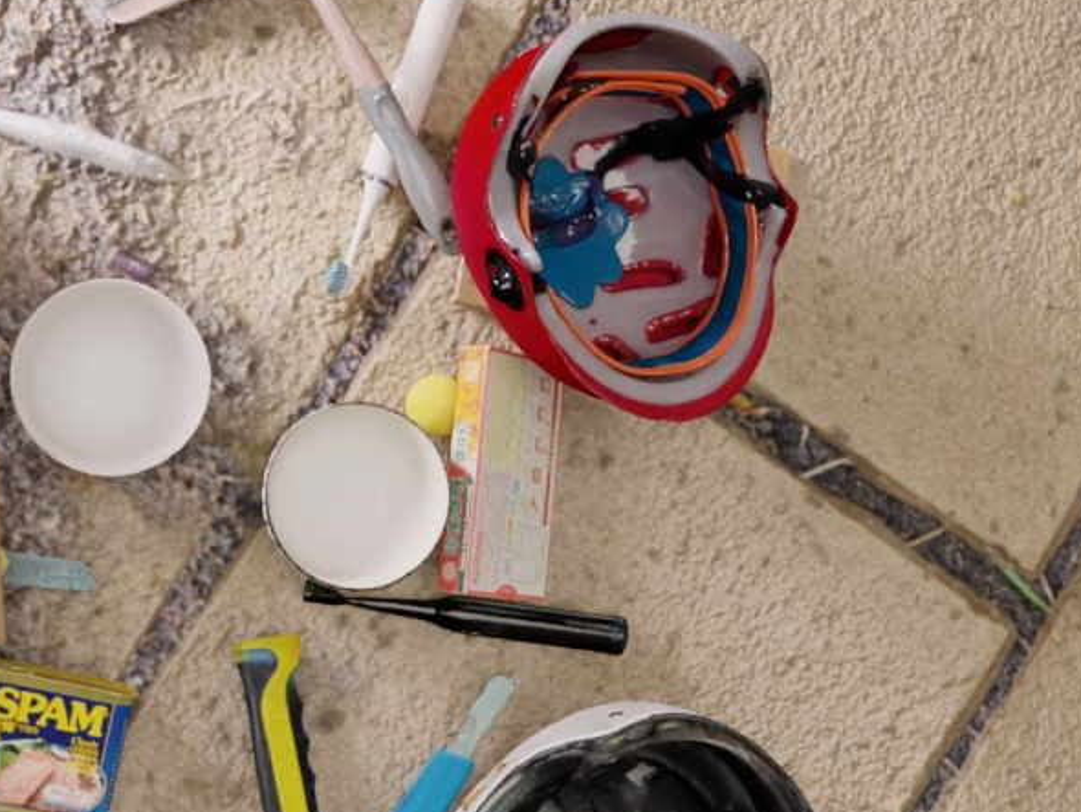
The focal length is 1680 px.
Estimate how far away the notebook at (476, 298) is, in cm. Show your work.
Opposite edges: (452, 294), (793, 166)
True size ≈ 24.1 cm
Size in pixels = sqrt((793 - 452)^2 + (294 - 166)^2) = 364 px
Distance from the camera = focal length * true size / size in pixels = 1680 * 24.1 / 364 = 111.2 cm
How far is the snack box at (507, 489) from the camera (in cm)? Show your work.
Opposite edges: (510, 352), (491, 597)
True size ≈ 15.7 cm
Size in pixels = sqrt((510 - 491)^2 + (597 - 352)^2) = 246 px
Distance from the camera = focal length * true size / size in pixels = 1680 * 15.7 / 246 = 107.2 cm
